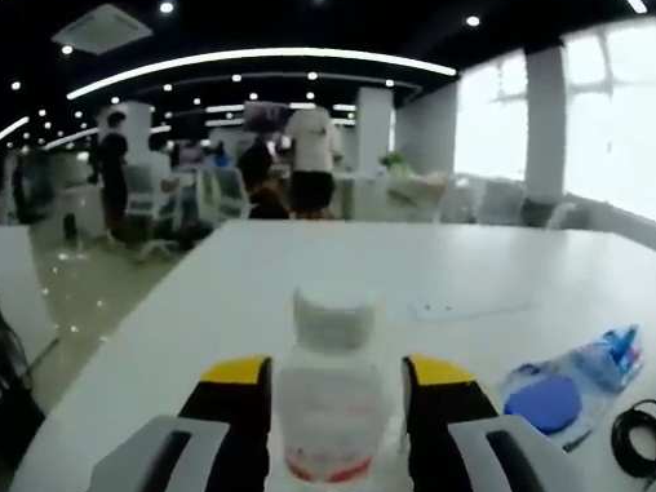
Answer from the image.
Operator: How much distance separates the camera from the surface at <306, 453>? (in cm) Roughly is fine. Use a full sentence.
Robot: In camera coordinates, the surface at <306, 453> has a depth of 10 cm.
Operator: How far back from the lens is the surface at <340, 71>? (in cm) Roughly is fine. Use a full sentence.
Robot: The depth of the surface at <340, 71> is 422 cm.
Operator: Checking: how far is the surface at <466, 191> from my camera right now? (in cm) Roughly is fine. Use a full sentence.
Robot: From the lens, the surface at <466, 191> is about 262 cm away.
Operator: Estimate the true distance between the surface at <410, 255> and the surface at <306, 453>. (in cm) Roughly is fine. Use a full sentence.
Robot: The distance separating the surface at <410, 255> and the surface at <306, 453> is roughly 59 cm.
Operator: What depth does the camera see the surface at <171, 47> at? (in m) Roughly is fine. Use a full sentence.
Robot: From the viewpoint of this photo, the surface at <171, 47> is 2.66 m away.
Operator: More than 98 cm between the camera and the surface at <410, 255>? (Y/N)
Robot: N
